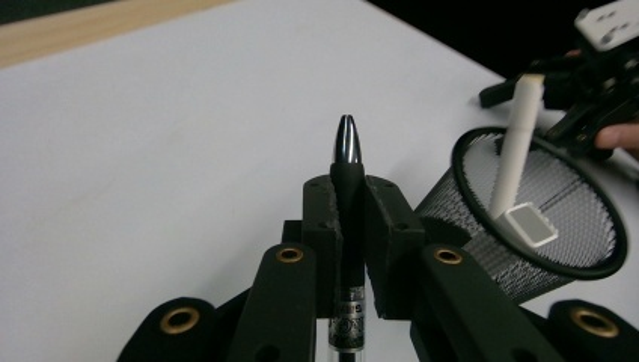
The z-distance from the camera to pixel (403, 220) is 8.0 cm.
The depth of the small white block near (531, 227) is 15.0 cm.
Of pixel (327, 50) and pixel (617, 254), the one farther from the camera is pixel (327, 50).
From where the picture was taken, pixel (26, 322) is about 16.6 cm away.
